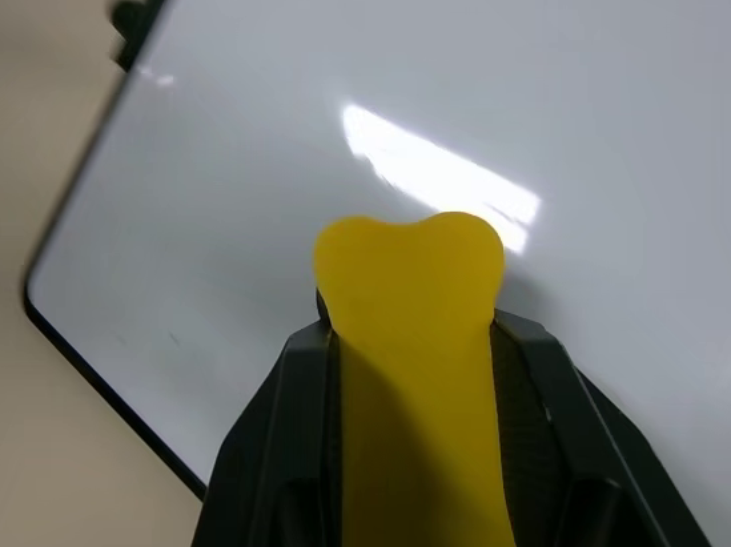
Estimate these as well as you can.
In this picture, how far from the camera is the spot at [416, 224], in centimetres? Looks like 9.6 centimetres.
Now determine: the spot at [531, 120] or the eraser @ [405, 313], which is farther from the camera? The spot at [531, 120] is deeper.
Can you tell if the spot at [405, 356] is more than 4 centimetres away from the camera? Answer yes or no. yes
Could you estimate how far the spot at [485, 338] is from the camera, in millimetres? It's about 88 millimetres away.
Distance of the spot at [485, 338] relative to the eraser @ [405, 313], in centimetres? That's roughly 1.4 centimetres.
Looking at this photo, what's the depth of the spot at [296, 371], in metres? It's roughly 0.076 metres from the lens.
